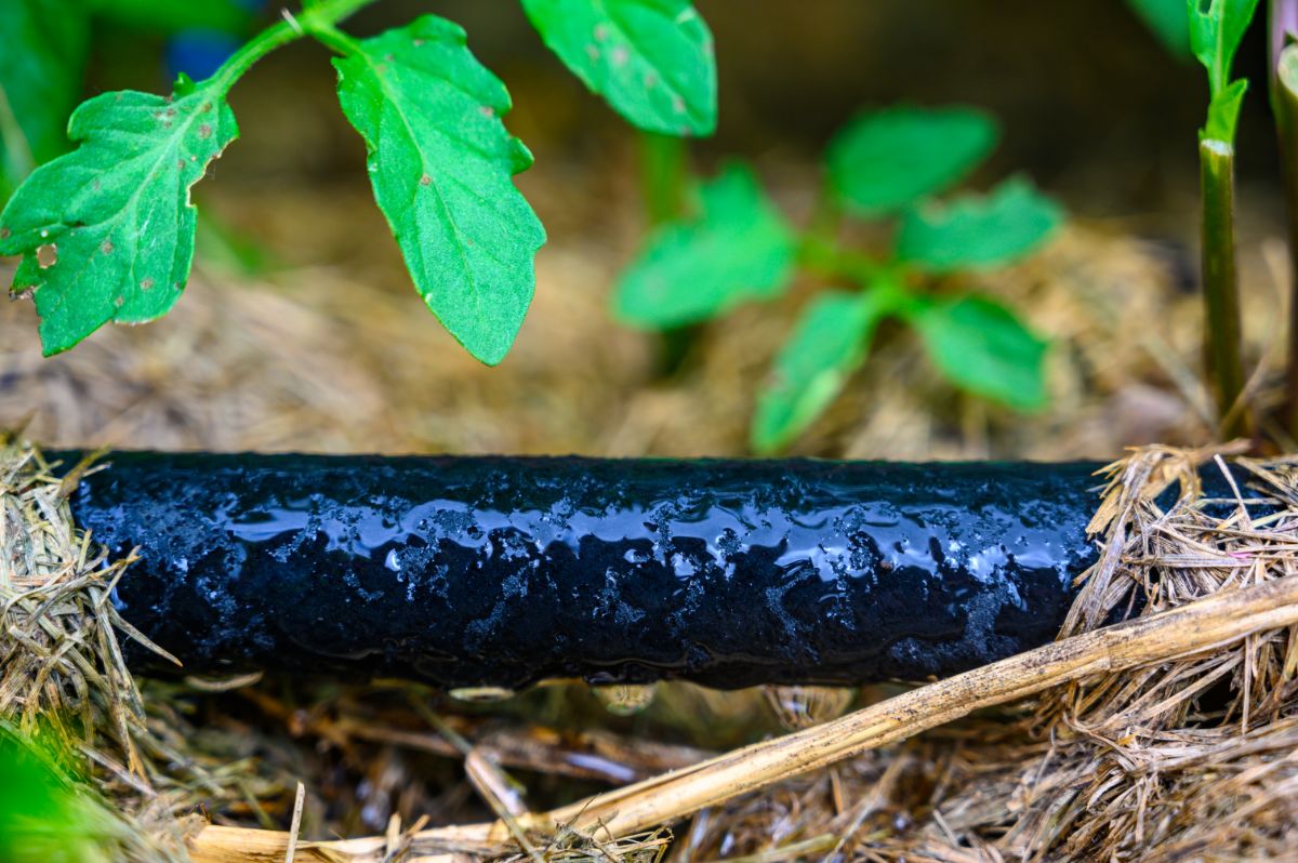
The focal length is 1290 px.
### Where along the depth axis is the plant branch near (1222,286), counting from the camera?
approximately 120mm

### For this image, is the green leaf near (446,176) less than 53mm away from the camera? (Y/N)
N

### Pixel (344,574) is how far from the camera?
approximately 107mm

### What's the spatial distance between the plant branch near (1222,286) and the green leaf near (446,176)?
approximately 72mm

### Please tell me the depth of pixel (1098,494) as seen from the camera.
approximately 111mm

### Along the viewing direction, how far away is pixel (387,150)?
approximately 105mm

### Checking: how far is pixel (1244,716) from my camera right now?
approximately 101mm

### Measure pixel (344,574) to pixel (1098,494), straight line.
approximately 65mm

